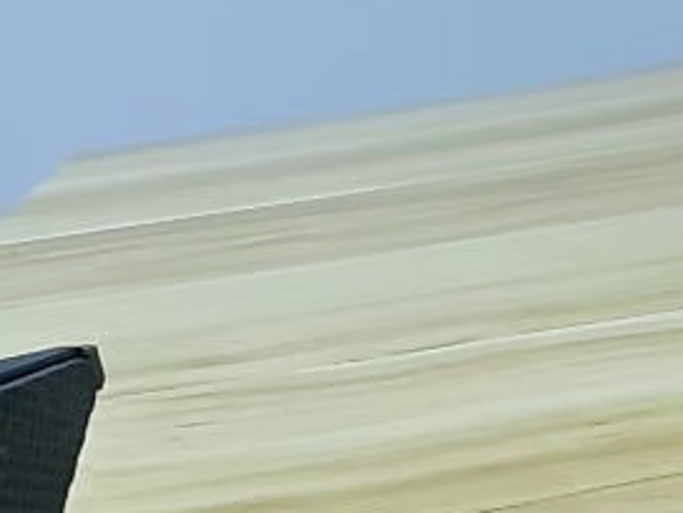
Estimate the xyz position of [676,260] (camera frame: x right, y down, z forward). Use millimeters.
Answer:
(176, 2, 385)

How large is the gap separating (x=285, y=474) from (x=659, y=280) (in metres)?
0.212

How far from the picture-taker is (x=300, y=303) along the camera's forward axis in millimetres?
418

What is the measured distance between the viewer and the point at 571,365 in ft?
1.028

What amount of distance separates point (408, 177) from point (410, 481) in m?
0.356

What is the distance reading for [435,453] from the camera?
276 millimetres

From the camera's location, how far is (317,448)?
0.963 ft

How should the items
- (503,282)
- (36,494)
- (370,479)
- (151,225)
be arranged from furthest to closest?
(151,225)
(503,282)
(370,479)
(36,494)

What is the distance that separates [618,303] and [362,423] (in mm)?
143

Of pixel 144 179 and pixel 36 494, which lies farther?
pixel 144 179

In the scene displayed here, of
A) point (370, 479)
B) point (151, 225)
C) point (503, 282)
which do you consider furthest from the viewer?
point (151, 225)

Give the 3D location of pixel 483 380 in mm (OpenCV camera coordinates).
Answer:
(60, 53, 316)

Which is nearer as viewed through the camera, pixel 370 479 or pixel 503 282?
pixel 370 479

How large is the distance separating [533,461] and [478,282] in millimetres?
153

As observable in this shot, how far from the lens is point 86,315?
0.452 metres

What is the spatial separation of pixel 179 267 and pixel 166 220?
10.5 centimetres

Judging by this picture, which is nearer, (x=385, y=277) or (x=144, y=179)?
(x=385, y=277)

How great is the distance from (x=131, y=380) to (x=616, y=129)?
437 millimetres

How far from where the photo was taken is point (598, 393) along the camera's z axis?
0.292 m

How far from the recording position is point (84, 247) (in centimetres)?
56.8

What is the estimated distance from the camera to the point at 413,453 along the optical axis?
279mm

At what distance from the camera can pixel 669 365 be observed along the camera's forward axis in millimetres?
300

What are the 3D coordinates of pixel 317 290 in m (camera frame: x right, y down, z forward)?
(-0.013, 0.020, 0.431)
